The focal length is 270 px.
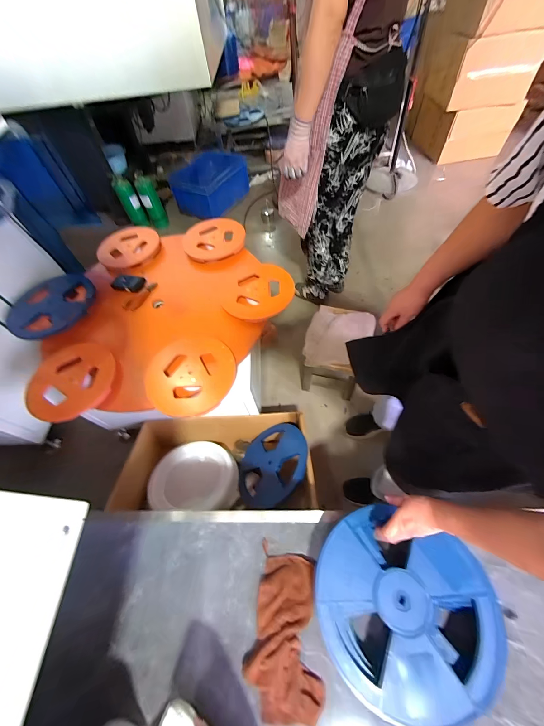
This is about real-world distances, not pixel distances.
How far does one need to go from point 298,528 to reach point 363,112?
3.889 ft

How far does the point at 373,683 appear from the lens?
0.470 meters

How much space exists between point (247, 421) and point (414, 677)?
76.9cm

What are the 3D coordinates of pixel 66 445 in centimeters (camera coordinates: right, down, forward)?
(-94.9, 38.1, 125.2)

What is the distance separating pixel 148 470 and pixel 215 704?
68.1 centimetres

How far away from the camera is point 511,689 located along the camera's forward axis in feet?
1.658

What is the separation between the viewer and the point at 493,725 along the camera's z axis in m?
0.480

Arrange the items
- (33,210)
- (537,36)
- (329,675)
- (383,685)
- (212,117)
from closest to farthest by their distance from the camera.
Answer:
(383,685)
(329,675)
(33,210)
(212,117)
(537,36)

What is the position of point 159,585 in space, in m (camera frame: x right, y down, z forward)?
(-0.261, 0.513, 0.627)

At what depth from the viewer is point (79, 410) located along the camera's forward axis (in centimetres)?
79.5

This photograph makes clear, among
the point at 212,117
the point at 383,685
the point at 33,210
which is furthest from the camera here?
the point at 212,117

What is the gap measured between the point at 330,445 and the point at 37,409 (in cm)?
101.8

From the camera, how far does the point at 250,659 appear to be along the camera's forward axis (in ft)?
1.775

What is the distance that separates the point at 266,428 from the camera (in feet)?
3.629

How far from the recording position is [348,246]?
1.365 m

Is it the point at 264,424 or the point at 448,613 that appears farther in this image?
the point at 264,424

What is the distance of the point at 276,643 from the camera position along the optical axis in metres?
0.535

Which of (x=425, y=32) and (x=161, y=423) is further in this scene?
(x=425, y=32)

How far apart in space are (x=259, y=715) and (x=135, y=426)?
0.930 metres

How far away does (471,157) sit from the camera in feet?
6.687

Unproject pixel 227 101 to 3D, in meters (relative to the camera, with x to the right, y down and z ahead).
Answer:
(-0.176, -1.039, 1.080)

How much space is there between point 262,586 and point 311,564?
0.118 meters
